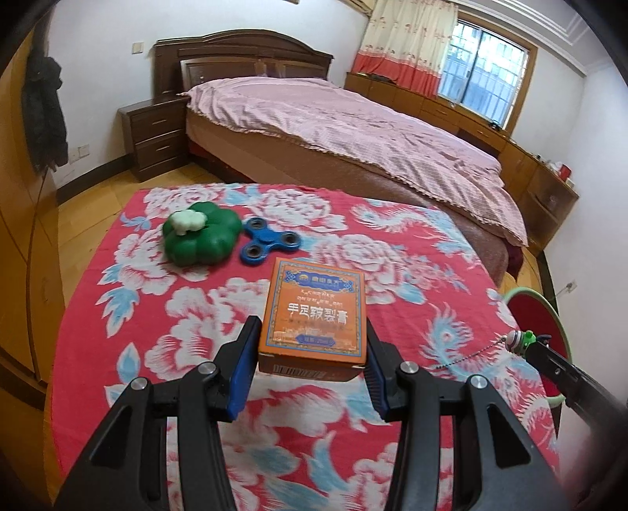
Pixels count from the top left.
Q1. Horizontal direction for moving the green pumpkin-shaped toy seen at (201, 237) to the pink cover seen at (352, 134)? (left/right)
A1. right

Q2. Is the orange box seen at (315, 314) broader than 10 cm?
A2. no

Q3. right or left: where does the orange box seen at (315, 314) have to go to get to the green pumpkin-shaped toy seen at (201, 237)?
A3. left

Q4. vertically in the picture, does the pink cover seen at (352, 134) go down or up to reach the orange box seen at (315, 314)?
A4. down

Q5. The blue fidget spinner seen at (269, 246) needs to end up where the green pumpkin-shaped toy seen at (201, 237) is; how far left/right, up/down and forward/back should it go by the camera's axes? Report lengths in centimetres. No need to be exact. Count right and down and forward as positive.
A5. -6, -1, -4

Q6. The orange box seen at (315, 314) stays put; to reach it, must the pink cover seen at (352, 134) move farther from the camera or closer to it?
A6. closer

